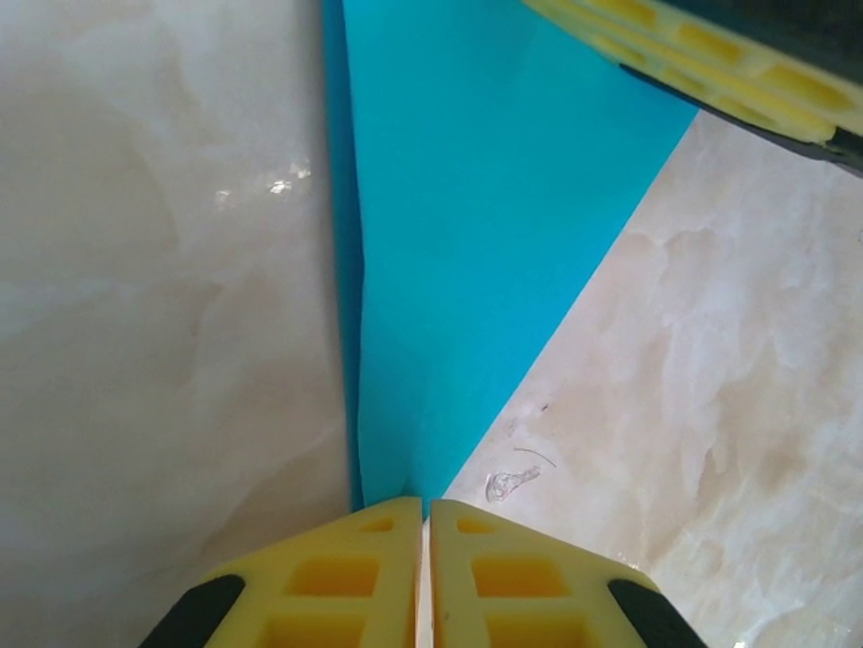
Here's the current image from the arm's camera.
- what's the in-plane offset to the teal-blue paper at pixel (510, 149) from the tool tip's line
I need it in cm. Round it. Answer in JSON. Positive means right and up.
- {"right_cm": 1, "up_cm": 6}
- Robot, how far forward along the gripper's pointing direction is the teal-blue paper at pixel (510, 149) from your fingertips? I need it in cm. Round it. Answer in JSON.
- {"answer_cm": 3}
